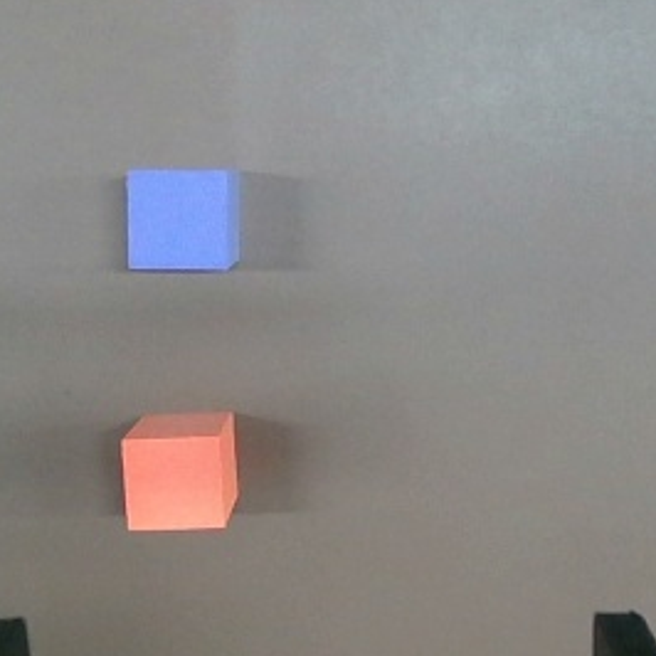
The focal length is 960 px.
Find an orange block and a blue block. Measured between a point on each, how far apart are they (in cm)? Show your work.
Orange block: pixel (181, 455), depth ≈ 60.0 cm
Blue block: pixel (181, 208), depth ≈ 57.4 cm
Gap in the image plane ≈ 15.3 cm
Depth gap = 60.0 - 57.4 = 2.6 cm
Distance = √(gap in the image plane² + depth gap²) = √(15.3² + 2.6²) = 15.5 cm
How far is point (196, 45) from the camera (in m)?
0.619
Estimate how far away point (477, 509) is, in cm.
66.7
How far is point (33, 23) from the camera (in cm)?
61.6
